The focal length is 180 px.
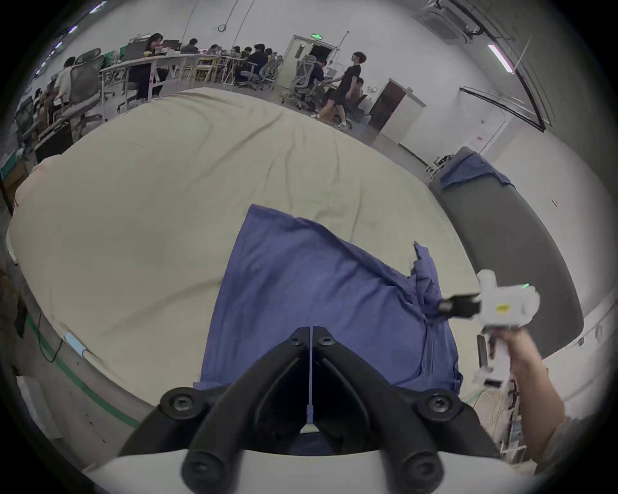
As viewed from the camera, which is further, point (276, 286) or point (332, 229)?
point (332, 229)

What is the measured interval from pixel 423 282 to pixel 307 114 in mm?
3913

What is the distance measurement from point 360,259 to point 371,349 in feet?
0.633

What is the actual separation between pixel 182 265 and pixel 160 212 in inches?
5.00

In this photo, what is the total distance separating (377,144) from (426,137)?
144.73 inches

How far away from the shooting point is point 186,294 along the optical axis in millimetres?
225

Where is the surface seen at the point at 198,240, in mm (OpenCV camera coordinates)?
(-189, -12, 277)

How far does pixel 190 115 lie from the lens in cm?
51.0

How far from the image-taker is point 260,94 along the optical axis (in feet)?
10.107

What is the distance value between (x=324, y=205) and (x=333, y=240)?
120mm

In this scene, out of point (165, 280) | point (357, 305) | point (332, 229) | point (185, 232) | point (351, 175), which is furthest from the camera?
point (351, 175)

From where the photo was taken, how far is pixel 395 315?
360mm

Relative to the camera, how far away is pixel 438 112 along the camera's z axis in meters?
4.572

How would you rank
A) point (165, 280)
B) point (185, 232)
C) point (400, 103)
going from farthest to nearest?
point (400, 103), point (185, 232), point (165, 280)

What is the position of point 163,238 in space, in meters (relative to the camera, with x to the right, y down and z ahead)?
(-0.249, -0.016, 0.250)

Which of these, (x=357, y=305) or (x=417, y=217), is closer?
(x=357, y=305)

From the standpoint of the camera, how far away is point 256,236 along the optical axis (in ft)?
1.085

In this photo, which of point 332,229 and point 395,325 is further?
point 332,229

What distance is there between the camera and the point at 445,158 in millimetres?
4674

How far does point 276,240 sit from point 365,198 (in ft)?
1.276

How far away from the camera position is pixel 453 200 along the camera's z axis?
1.012m

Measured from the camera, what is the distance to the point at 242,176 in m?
0.411

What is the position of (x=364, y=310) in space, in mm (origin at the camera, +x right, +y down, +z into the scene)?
(109, 125, 336)
